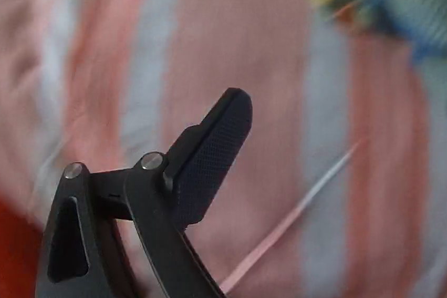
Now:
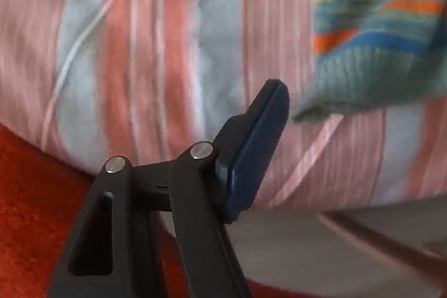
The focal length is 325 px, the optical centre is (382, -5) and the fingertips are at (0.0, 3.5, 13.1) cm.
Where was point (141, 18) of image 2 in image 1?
[89, 154]
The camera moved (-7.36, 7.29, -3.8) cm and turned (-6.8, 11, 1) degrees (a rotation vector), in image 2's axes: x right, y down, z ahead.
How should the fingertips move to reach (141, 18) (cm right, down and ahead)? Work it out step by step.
Match in image 1: (89, 154)
Lens distortion: too large to triangulate
Depth: about 12.4 cm
Right of the camera: about -11.6 cm
Down from the camera: about 1.1 cm
Offset = (right, down, depth) - fingertips = (-11.6, 1.1, 12.4) - (0.0, 3.5, 13.1) = (-11.6, -2.4, -0.7) cm
Is that point where the fingertips would close? no
